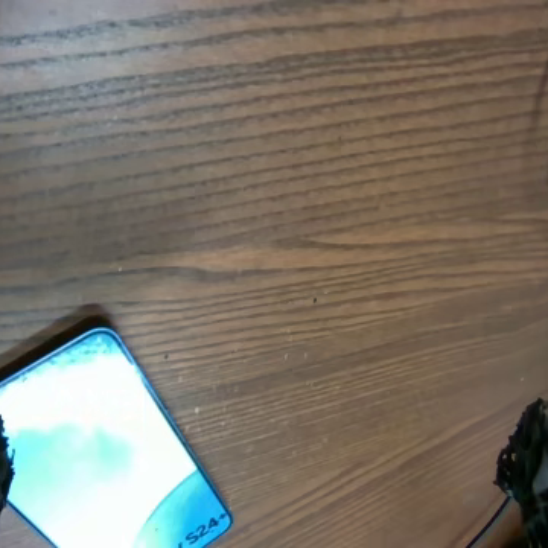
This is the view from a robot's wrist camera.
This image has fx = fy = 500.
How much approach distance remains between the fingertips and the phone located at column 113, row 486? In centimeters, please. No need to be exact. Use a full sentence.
Looking down the gripper's axis, the fingertips are behind the phone located at column 113, row 486 by 9 cm.
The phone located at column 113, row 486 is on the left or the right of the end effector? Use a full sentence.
The phone located at column 113, row 486 is positioned to the gripper's left.
